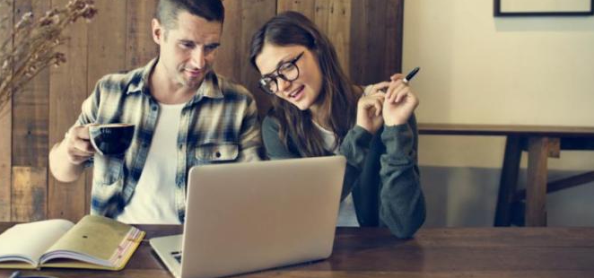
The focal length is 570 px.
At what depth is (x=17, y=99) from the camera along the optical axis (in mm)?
2072

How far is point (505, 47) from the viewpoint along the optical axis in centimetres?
229

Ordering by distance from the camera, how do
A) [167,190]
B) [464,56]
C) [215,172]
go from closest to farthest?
[215,172] → [167,190] → [464,56]

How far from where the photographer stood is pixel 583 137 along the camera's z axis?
2074mm

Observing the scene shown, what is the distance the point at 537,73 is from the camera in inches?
91.0

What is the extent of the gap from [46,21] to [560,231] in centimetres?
125

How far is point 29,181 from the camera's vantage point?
2128 millimetres

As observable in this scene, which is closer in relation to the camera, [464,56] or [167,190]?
[167,190]

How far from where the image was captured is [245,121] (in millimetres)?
2001

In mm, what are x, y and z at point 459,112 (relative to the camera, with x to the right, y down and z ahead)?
(654, -107, 2303)

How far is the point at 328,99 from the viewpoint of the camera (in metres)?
1.87

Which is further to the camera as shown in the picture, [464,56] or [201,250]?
[464,56]

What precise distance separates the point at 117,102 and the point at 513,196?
152 cm

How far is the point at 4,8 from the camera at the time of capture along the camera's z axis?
2.03 metres

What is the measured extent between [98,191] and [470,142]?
147 cm

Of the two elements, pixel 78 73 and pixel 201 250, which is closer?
pixel 201 250

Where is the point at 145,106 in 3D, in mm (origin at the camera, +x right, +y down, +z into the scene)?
(-518, -112, 1917)

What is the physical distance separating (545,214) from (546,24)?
759mm

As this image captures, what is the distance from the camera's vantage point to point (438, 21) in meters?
2.25

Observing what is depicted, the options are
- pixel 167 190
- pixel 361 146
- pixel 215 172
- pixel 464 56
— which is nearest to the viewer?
pixel 215 172

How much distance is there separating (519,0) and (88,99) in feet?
5.52

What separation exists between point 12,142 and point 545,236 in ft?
6.01

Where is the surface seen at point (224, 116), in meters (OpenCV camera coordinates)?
(-0.25, -0.08, 1.97)
